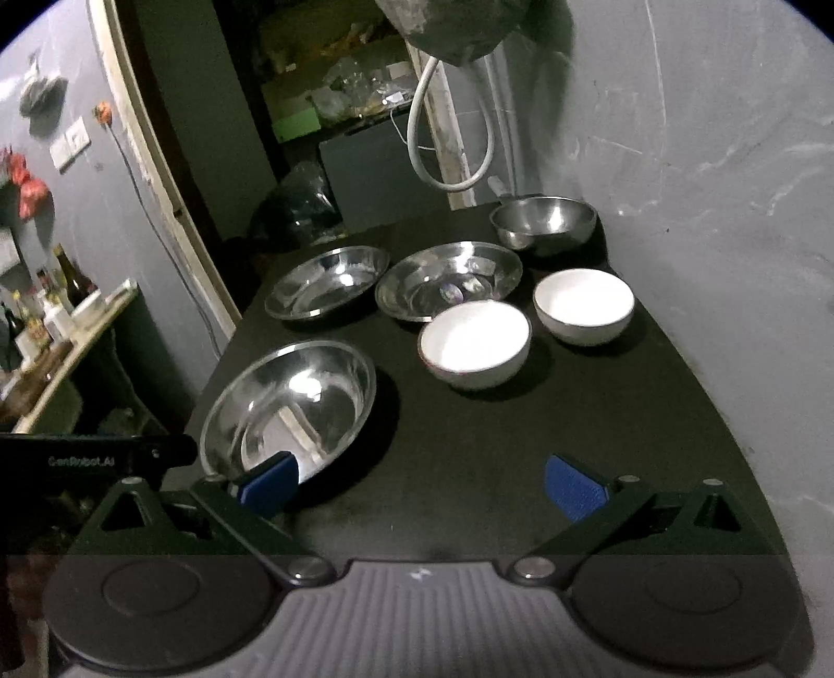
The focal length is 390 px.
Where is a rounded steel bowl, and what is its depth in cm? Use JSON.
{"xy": [328, 281], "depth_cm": 50.0}
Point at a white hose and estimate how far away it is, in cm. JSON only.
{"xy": [418, 166], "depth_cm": 68.1}
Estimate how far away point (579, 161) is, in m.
0.391
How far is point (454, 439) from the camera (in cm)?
27.2
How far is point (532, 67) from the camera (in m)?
0.410
